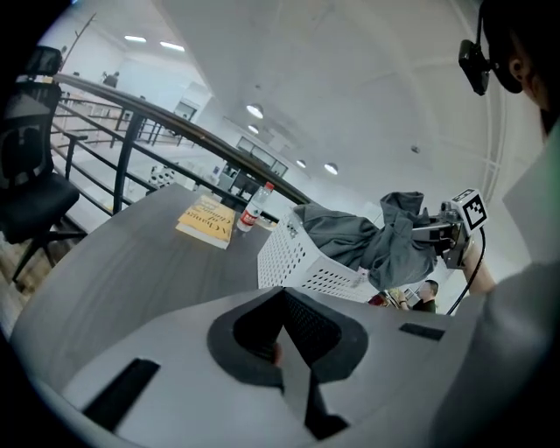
For the log: distance between point (x=290, y=210) and point (x=165, y=175), in meters? Reply in plain English.

distance from point (x=290, y=210) to point (x=165, y=175) is roughly 5.133 metres

How far is point (x=178, y=178) from point (x=229, y=226), in meters? Reply in plain English.

Point (x=178, y=178) and point (x=229, y=226) are 4.882 metres apart.

How far is point (x=242, y=238) from me, looking through this camera, in meters? Reply in plain English.

From the viewpoint of this photo, point (x=242, y=238) is 0.502 metres away.

In this picture, how far from the camera is point (x=373, y=136), in meters? Reply in plain English.

Point (x=373, y=136) appears at a camera distance of 2.617 metres.

Depth of point (x=165, y=175) from the viewer, in meters? Reply in plain English.

The distance between the camera and point (x=165, y=175) comes out to 3.420 metres.

How far back from the lens is point (x=290, y=210), in meters? Reply in plain English.

In this image, the depth of point (x=290, y=210) is roughly 0.358 metres.

Is it point (x=351, y=270) or point (x=178, y=178) that's farther from the camera? Reply in plain English.

For point (x=351, y=270) versus point (x=178, y=178), the deeper object is point (x=178, y=178).

What depth does the camera see point (x=229, y=226) at, in meters? Reply in plain English.

The depth of point (x=229, y=226) is 0.459 metres.

